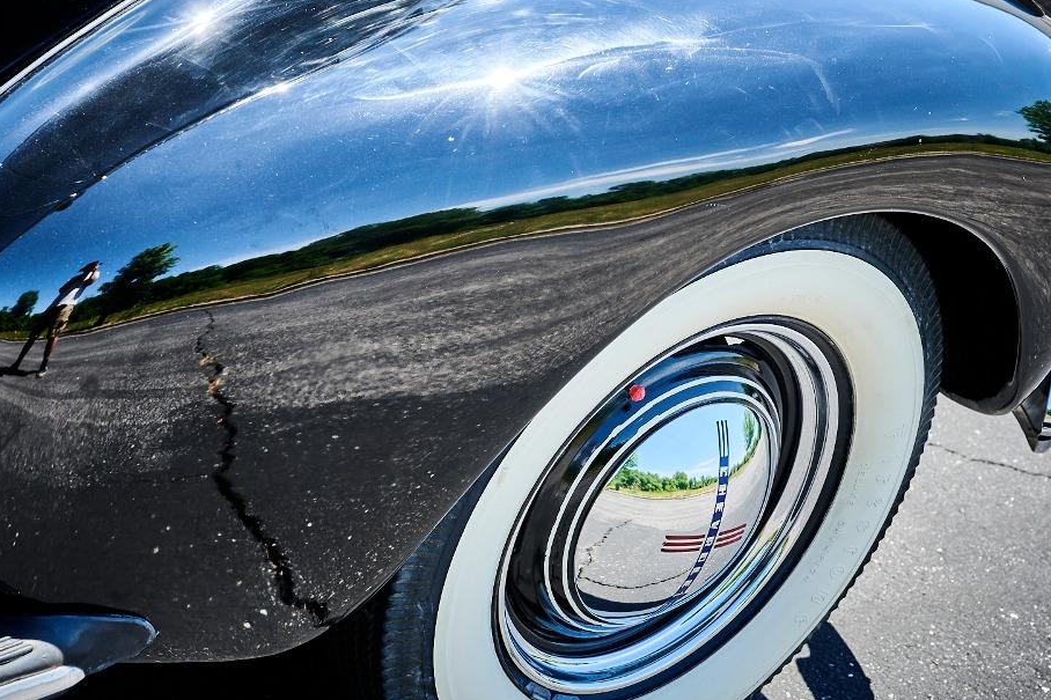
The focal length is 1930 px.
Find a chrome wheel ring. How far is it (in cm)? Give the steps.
Location: (671, 514)
Opposite edges: (523, 689), (822, 336)
Apparent span = √((822 - 523)² + (689 - 336)²) = 463 px
Real span ≈ 41.0 cm
Distance from the camera = focal length · real span / apparent span = 1930 · 41.0 / 463 = 170.9 cm
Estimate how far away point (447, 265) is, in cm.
142.4
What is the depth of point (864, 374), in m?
1.76
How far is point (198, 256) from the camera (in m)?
1.36
